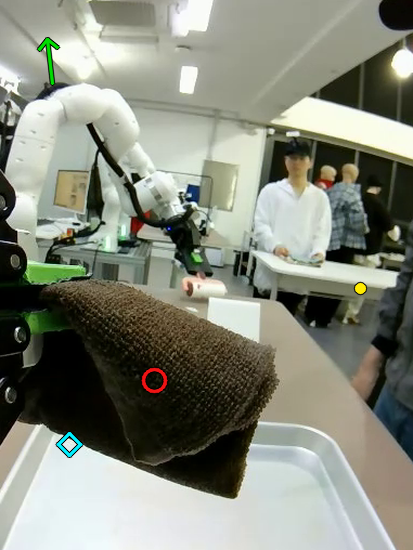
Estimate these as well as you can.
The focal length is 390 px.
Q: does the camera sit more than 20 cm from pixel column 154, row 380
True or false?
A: false
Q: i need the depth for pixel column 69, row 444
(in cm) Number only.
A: 40.4
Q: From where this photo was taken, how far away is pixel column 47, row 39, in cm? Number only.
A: 301.0
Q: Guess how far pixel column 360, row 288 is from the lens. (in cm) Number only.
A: 195.3
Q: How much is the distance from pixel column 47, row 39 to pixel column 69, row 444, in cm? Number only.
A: 377.4
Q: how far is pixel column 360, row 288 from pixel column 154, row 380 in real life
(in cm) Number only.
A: 201.5
